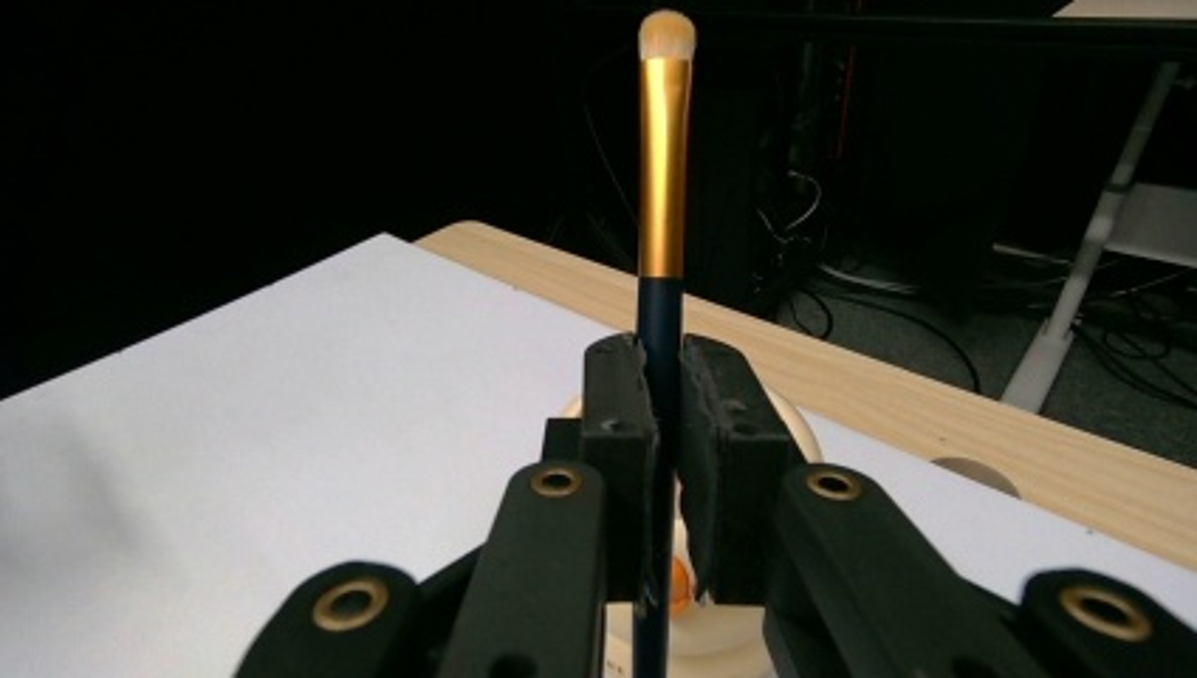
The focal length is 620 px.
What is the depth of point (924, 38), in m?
0.846
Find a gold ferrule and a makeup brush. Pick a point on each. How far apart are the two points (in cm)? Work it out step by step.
Gold ferrule: at (662, 72), depth: about 8.1 cm
Makeup brush: at (667, 29), depth: about 8.0 cm
Gap across the image: about 0.5 cm
Depth gap = 8.1 - 8.0 = 0.1 cm
Distance = sqrt(gap across the image^2 + depth gap^2) = sqrt(0.5^2 + 0.1^2) = 0.5 cm
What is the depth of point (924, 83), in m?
1.319
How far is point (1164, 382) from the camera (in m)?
1.297
